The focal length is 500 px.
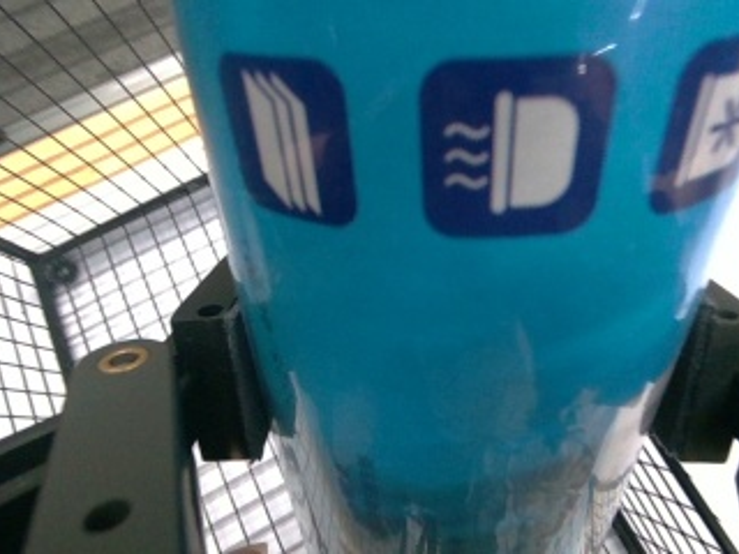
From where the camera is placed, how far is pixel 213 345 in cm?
7.8

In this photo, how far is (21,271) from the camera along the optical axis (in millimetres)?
283

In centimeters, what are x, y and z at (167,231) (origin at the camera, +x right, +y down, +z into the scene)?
(-11.2, -2.5, 29.1)

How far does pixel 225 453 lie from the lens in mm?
86

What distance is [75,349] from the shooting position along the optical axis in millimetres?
274

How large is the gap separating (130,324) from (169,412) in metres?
0.234

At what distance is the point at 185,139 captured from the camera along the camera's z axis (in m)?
0.275

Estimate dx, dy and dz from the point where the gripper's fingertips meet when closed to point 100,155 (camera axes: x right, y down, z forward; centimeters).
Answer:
(-14.7, -5.6, 15.3)

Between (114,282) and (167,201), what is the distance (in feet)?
0.172

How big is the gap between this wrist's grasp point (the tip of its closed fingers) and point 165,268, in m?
0.217

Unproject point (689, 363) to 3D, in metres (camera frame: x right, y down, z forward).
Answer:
(0.051, 0.014, 0.075)

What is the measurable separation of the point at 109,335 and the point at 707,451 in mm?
275

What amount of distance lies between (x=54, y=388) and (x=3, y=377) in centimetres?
2.2

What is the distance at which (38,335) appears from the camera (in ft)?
0.895

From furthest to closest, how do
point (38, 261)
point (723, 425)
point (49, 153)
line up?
point (38, 261), point (49, 153), point (723, 425)

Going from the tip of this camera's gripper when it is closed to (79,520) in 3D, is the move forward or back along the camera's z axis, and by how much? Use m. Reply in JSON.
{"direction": "back", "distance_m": 0.055}

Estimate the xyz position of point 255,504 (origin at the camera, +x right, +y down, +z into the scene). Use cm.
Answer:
(-5.4, 10.9, 24.4)

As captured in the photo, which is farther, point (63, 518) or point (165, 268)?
point (165, 268)

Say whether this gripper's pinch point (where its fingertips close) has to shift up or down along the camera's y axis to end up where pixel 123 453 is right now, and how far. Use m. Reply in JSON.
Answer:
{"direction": "down", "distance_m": 0.025}

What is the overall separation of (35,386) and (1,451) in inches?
8.89

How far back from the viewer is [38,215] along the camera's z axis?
0.274 meters

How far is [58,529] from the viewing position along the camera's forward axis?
0.169ft

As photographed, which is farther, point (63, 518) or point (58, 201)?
point (58, 201)

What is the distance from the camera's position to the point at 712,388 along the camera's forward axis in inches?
2.94

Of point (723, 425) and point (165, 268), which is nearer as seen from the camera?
point (723, 425)

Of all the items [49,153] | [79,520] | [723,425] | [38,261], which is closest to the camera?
[79,520]
